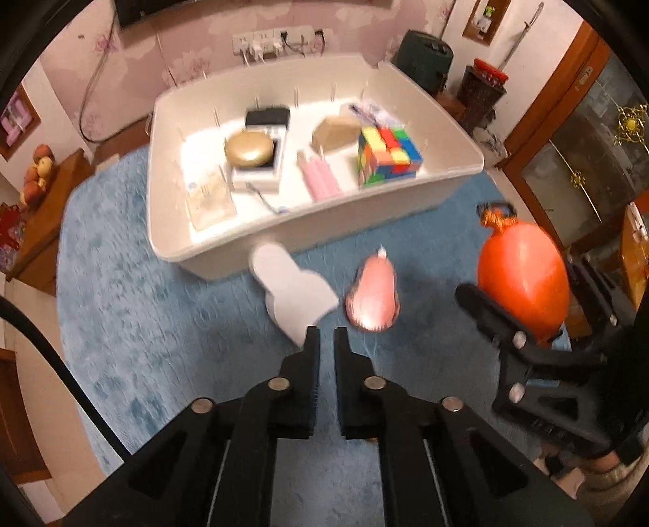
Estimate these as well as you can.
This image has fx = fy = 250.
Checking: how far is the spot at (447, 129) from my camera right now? 226 mm.
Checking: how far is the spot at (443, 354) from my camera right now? 217 mm.
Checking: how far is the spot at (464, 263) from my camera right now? 253 mm.
